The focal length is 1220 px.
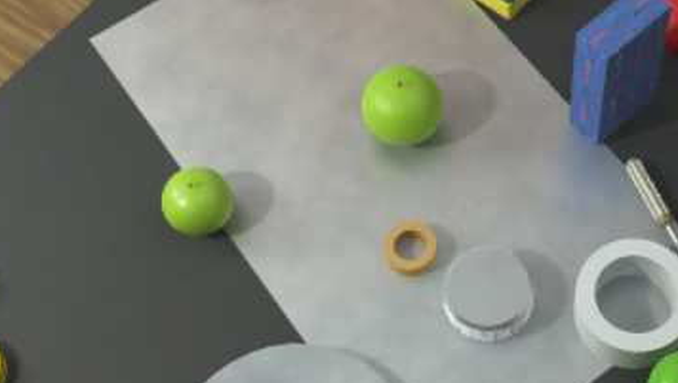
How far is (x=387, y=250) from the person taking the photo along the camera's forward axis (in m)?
1.176

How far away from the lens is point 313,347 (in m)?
1.144

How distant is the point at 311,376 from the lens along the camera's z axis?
1140 millimetres

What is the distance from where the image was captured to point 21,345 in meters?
1.204

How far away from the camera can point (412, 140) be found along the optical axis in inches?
47.49

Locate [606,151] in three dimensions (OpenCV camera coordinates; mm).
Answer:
(270, -40, 1214)

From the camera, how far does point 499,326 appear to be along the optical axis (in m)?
1.113

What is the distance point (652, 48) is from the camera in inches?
44.44

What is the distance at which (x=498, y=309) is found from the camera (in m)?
1.118

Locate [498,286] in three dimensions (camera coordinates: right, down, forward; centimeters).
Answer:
(14.7, 8.9, 112.8)

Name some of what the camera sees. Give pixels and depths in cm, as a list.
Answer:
- screwdriver (659,210): 116.0 cm
